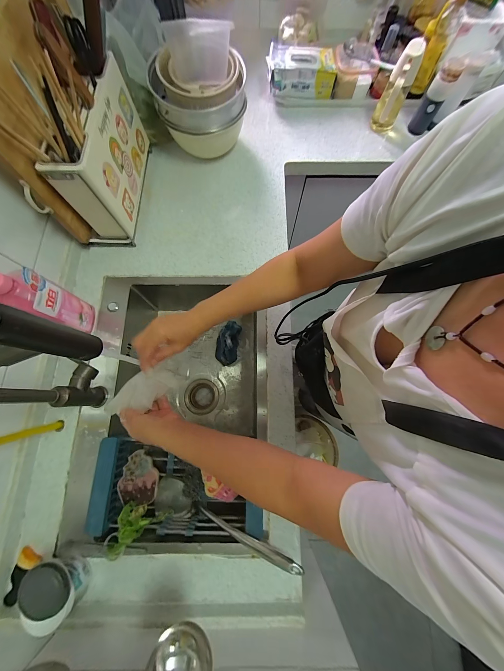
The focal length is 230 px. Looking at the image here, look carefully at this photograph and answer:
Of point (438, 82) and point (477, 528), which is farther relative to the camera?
point (438, 82)

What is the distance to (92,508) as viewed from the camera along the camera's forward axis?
19.94 inches

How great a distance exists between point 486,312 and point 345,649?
58.2 cm

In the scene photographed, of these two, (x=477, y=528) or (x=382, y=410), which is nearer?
(x=477, y=528)

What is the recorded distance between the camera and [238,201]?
72.3 centimetres

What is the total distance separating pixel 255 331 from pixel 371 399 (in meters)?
0.573

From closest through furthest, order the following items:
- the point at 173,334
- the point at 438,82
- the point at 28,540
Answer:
the point at 173,334 → the point at 28,540 → the point at 438,82

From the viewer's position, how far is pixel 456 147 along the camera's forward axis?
17.0 centimetres

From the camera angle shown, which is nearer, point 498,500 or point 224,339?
point 498,500

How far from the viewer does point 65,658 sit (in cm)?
38.6

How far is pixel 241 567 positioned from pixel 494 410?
57.6 cm

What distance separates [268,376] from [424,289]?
16.57 inches

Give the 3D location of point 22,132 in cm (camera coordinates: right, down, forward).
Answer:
(-42.8, -38.0, 43.7)

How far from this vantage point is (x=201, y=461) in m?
0.340

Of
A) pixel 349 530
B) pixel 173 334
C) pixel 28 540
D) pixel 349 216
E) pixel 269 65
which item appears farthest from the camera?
pixel 269 65

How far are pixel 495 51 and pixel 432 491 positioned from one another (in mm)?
1294

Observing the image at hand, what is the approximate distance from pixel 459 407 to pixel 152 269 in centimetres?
69.2

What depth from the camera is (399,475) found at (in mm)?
216

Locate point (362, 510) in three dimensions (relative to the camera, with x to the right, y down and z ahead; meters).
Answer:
(0.101, 0.161, 0.216)

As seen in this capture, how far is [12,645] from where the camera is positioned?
15.97 inches

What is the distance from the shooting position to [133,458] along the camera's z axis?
0.582m

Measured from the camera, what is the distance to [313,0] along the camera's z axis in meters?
0.816

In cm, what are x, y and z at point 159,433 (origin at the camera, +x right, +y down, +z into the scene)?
(-14.5, 15.5, 37.0)
